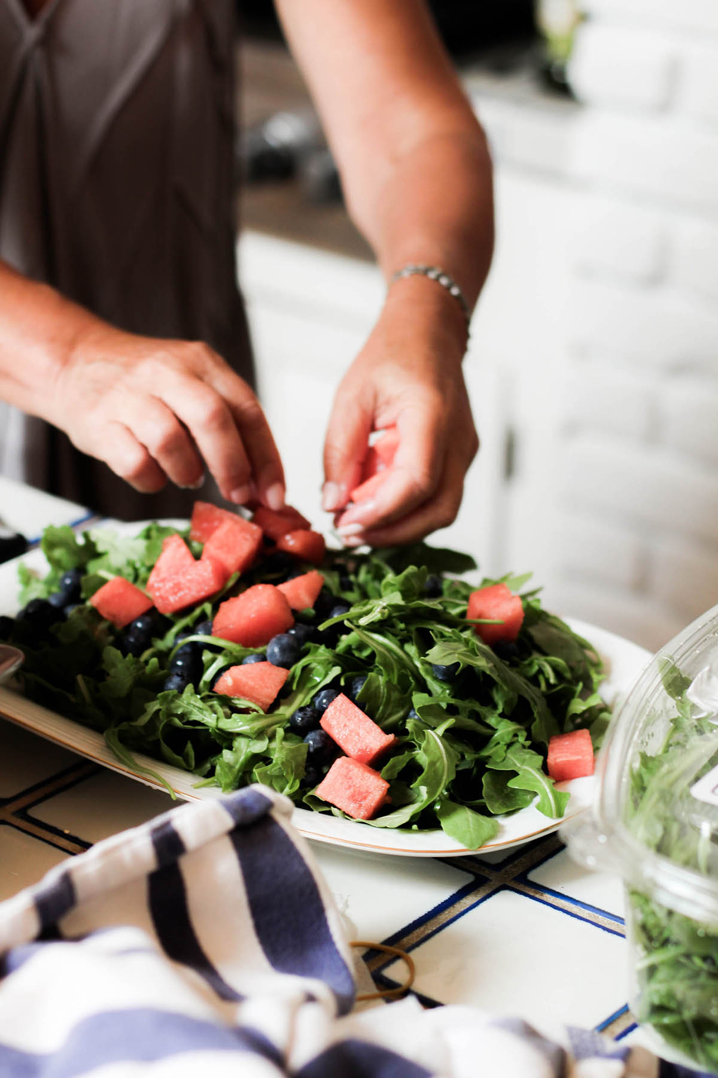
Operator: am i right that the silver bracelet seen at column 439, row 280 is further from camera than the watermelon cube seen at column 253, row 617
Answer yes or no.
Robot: Yes
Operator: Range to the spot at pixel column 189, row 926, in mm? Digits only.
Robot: 699
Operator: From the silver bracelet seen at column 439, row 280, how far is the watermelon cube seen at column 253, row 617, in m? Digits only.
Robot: 0.300
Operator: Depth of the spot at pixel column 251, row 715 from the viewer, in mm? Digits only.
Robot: 838
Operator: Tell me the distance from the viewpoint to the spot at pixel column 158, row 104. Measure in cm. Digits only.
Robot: 132.8
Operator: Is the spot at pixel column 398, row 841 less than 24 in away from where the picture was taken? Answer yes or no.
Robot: No
